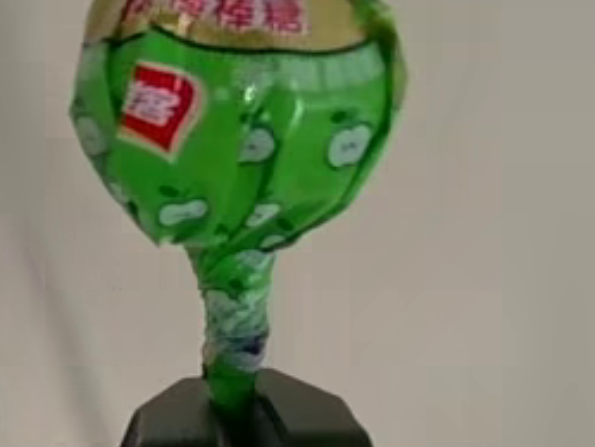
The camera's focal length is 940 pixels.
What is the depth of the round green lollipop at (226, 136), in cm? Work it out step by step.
Actual size ≈ 2.8 cm
Endpoints: (82, 52), (347, 207)
Size in pixels = √((347 − 82)² + (207 − 52)²) = 307 px
Depth = focal length × actual size ÷ size in pixels = 940 × 2.8 ÷ 307 = 8.6 cm
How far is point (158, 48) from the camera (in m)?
0.08
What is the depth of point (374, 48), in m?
0.08
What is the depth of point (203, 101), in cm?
7.9
